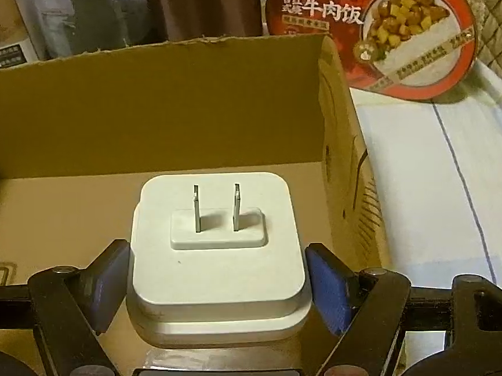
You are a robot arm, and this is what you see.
Grasp planning: width of the white plug adapter near column 218, row 270? A rough figure will do.
2 inches
Say the depth of the white plug adapter near column 218, row 270. A rough figure will do.
5 inches
